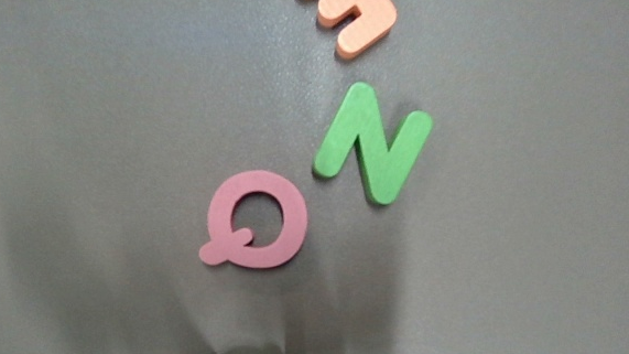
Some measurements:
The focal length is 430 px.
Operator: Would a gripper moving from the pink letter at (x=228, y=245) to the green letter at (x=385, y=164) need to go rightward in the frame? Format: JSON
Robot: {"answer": "yes"}
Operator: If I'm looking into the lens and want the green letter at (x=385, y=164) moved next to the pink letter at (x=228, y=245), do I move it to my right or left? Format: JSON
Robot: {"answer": "right"}
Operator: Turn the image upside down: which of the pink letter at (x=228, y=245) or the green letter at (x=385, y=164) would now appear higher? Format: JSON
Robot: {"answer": "the pink letter"}
